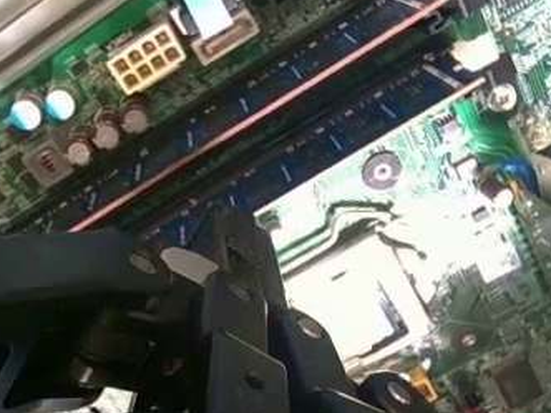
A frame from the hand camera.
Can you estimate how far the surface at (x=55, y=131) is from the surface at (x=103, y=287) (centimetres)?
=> Roughly 9.8 centimetres in a straight line.
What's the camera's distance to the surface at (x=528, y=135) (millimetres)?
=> Close to 208 millimetres.
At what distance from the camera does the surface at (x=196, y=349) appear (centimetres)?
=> About 9.6 centimetres from the camera.
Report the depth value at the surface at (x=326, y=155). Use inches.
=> 6.7 inches or so.
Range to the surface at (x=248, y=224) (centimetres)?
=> Looks like 15.2 centimetres.
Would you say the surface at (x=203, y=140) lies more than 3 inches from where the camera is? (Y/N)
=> Y
